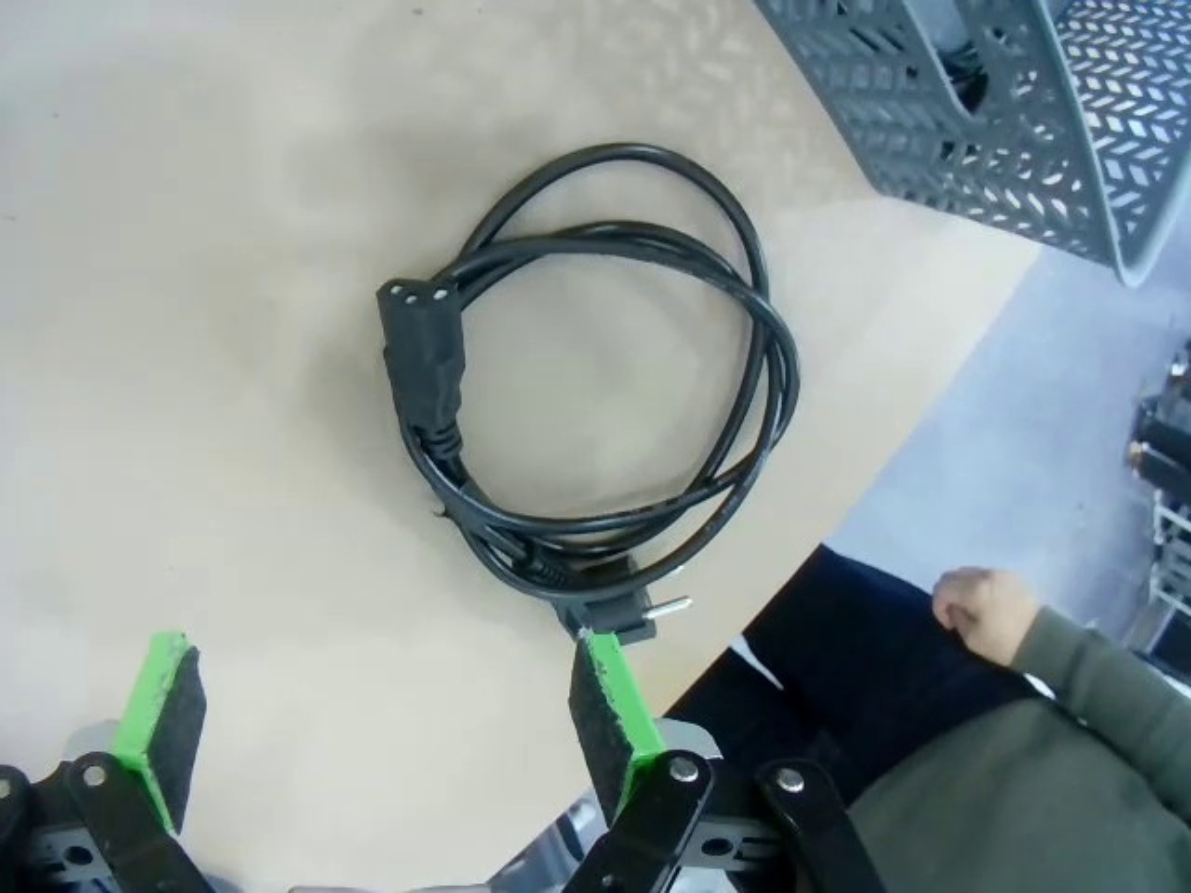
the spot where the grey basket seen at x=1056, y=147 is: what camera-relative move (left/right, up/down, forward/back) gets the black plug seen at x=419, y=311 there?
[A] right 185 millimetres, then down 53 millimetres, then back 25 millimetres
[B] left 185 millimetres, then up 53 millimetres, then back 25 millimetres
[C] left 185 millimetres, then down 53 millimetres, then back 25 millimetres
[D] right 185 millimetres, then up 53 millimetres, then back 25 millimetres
D
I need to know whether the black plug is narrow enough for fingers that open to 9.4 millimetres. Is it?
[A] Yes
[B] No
B
